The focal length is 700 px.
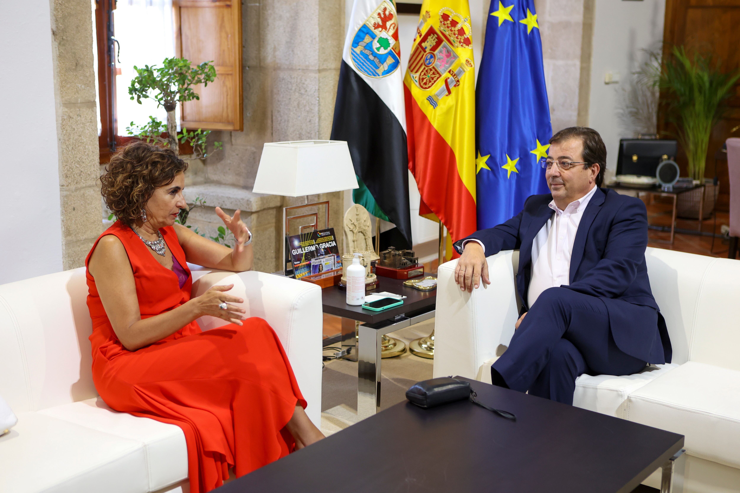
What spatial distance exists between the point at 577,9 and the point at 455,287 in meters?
3.25

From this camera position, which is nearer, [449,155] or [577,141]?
[577,141]

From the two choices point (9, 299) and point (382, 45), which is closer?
point (9, 299)

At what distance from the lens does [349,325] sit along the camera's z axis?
3.42 m

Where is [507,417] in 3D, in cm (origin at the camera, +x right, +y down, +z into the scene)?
(34, 42, 170)

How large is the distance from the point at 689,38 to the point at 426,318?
5.65 metres

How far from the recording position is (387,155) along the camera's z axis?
3488 millimetres

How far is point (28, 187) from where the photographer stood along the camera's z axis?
2.60m

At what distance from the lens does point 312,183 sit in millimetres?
2748

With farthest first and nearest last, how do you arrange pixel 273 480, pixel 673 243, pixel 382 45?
pixel 673 243
pixel 382 45
pixel 273 480

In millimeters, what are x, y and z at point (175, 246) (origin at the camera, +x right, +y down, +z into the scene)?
(-635, -1, 2277)

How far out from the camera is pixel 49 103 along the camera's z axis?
2.65 meters

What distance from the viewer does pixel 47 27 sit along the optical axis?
2619 mm

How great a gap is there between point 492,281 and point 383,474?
1.15m

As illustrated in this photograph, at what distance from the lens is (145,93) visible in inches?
133

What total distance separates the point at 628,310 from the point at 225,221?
1347mm

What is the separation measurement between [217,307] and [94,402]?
0.48 m

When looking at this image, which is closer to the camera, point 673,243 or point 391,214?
point 391,214

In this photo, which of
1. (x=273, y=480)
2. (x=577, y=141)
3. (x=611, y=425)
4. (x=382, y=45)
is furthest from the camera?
(x=382, y=45)

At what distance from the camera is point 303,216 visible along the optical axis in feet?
9.31

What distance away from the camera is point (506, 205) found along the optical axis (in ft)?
11.6

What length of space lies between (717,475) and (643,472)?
0.66 meters

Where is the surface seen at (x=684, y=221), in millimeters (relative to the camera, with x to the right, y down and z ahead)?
(2953, -233, 6559)
